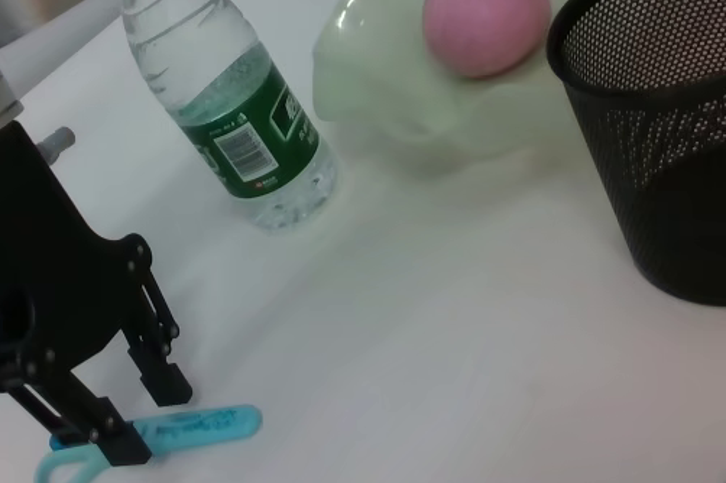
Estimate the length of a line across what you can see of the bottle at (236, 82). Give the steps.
Physical span ≈ 5.7 cm
Edges: (179, 125), (269, 58)
Span in the image = √((269 - 179)² + (125 - 58)²) = 112 px
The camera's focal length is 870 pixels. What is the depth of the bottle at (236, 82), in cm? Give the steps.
Distance from the camera = focal length · physical span / span in the image = 870 · 5.7 / 112 = 44.3 cm
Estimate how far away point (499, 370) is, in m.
0.34
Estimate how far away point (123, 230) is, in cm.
56.4
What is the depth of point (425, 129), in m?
0.46
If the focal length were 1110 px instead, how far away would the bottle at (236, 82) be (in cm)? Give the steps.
Distance from the camera = focal length · physical span / span in the image = 1110 · 5.7 / 112 = 56.5 cm
